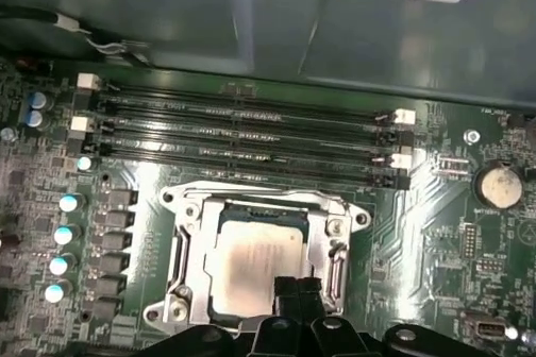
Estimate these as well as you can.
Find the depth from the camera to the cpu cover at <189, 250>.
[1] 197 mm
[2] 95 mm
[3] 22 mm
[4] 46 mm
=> 1
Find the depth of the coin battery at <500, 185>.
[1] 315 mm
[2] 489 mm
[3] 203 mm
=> 3
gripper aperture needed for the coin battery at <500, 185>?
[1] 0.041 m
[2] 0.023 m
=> 2
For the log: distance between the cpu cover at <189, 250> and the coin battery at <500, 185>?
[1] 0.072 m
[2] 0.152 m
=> 2
